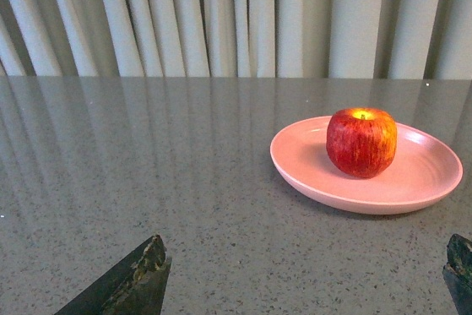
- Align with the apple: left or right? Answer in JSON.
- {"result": "right"}
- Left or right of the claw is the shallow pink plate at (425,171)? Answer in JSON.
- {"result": "right"}
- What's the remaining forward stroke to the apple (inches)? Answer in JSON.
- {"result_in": 8.3}
